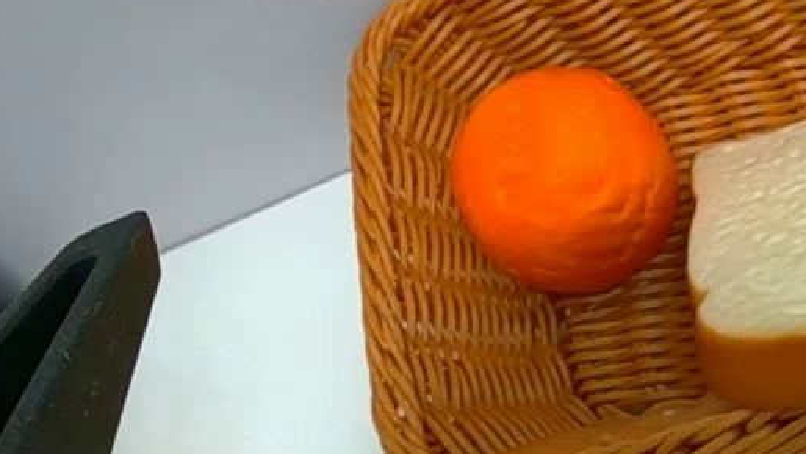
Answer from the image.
Q1. What would you say the width of the orange at 565,193 is?
A1. 6.8 centimetres

Q2. distance from camera to the orange at 565,193?
A2. 31.8 centimetres

